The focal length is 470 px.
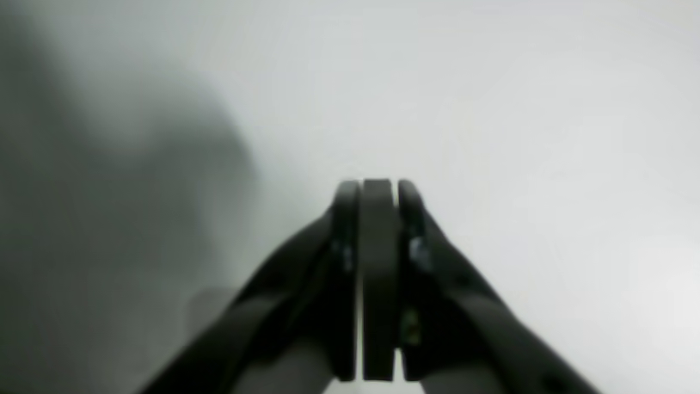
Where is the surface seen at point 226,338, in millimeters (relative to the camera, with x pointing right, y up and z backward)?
(-18, -21, -70)

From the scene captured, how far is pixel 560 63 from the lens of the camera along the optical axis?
0.183m

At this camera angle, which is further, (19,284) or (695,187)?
(19,284)

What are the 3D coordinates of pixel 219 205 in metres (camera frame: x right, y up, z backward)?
(-0.059, -0.004, -0.216)

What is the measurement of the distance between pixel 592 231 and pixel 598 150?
0.032 m

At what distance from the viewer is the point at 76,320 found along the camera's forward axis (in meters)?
0.233

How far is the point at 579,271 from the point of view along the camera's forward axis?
0.179 metres

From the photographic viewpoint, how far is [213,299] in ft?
0.706

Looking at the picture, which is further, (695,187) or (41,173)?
(41,173)

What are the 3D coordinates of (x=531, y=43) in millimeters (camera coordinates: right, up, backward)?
(73, 61, -186)

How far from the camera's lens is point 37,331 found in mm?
238

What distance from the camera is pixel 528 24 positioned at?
18.7 cm

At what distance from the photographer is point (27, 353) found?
0.782 feet

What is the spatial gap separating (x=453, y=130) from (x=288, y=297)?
132 mm

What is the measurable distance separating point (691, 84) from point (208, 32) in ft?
0.662

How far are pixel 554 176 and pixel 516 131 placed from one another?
0.92 inches

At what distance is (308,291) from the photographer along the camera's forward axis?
8.2 cm

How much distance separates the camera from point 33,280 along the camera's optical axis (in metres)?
0.239

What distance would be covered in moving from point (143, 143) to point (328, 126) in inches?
3.61

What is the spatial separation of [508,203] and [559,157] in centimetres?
2.6
